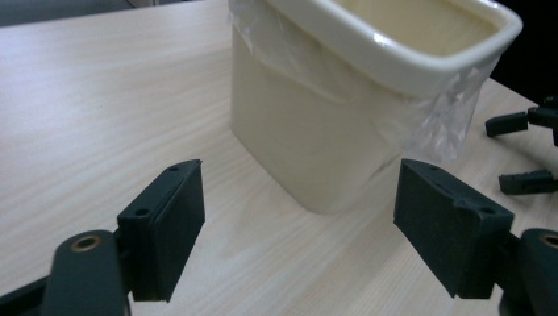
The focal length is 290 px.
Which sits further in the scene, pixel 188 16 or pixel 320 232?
pixel 188 16

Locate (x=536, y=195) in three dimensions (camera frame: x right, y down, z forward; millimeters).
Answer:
(275, 40, 301)

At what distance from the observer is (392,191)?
0.270m

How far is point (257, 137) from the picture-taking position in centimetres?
24.2

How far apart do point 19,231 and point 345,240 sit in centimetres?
22.6

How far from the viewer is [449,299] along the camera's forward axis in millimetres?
211

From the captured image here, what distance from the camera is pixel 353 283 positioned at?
205mm

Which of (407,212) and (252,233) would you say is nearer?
(407,212)

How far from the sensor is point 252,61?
19.9 cm

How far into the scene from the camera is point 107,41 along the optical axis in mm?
333

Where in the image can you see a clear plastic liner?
(454, 112)

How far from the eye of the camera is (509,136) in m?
0.368

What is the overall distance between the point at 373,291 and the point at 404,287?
0.088 ft

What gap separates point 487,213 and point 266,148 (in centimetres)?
18.2

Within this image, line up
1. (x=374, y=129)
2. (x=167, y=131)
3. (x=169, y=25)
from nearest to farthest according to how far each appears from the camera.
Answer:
(x=374, y=129)
(x=167, y=131)
(x=169, y=25)

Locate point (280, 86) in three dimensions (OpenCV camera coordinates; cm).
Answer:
(0.2, -4.7, 18.7)

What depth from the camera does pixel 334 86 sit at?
0.497ft

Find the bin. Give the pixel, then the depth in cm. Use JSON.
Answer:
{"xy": [341, 104], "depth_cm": 15.6}

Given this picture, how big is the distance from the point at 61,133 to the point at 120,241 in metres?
0.228
